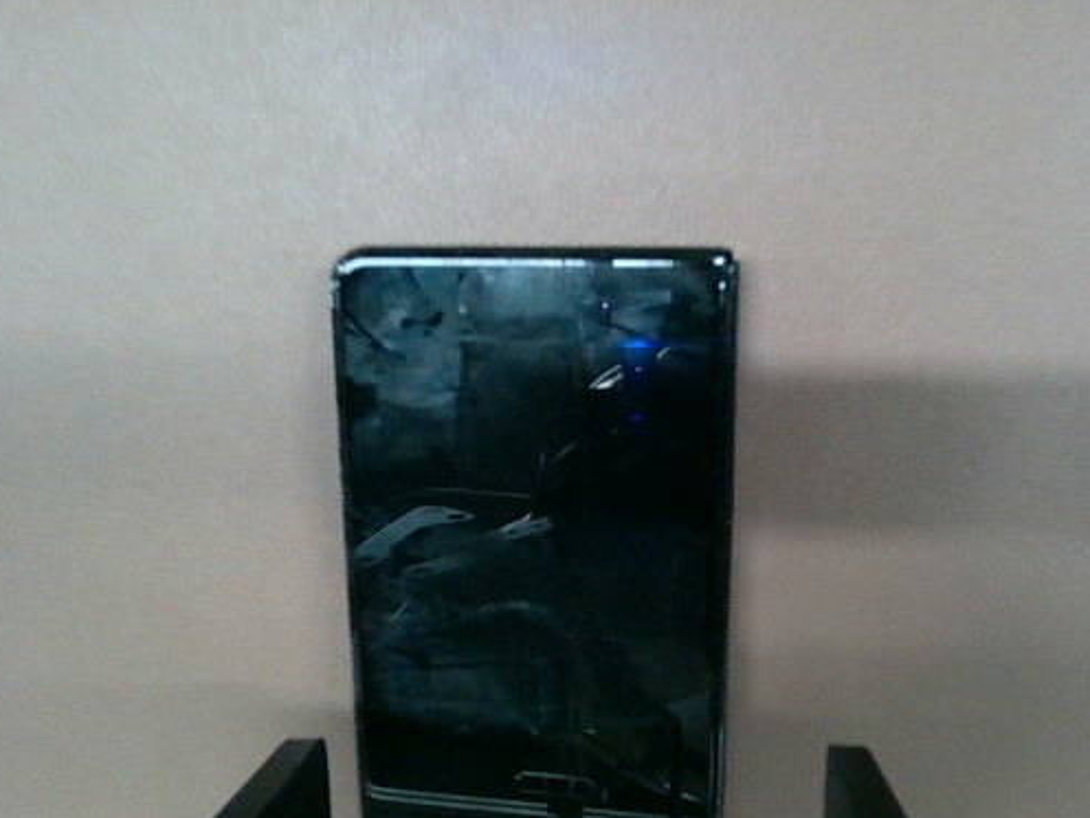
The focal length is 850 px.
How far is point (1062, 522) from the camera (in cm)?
16.7
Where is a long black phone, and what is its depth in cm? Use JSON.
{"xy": [535, 399], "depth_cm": 15.3}
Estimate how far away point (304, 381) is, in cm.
16.3
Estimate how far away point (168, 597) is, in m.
0.172
